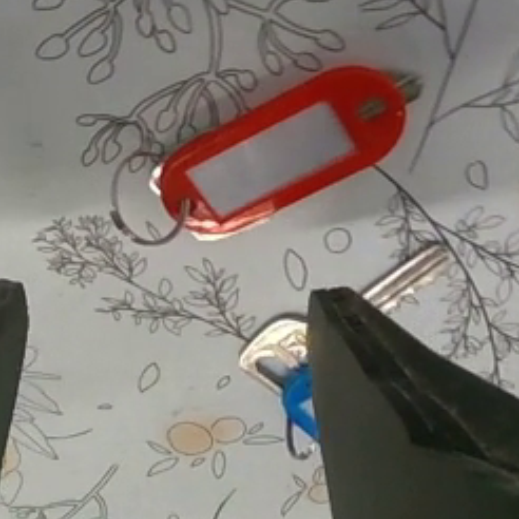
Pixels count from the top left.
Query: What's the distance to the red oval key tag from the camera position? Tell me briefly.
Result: Roughly 0.152 m from the viewpoint.
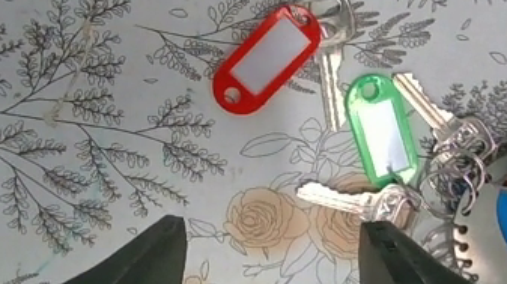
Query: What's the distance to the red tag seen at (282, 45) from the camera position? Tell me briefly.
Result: Roughly 0.221 m from the viewpoint.
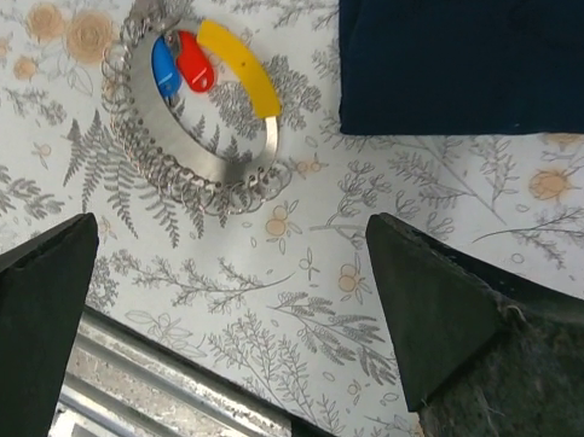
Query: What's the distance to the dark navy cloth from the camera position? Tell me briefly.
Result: Roughly 0.256 m from the viewpoint.
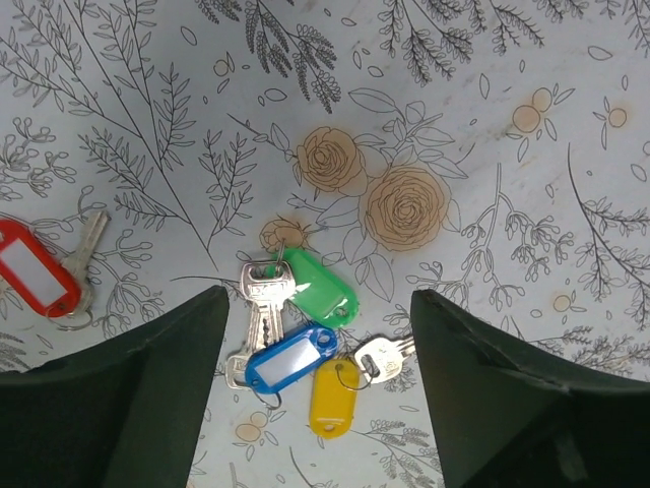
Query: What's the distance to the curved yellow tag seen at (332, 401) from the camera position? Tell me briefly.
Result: Roughly 0.200 m from the viewpoint.
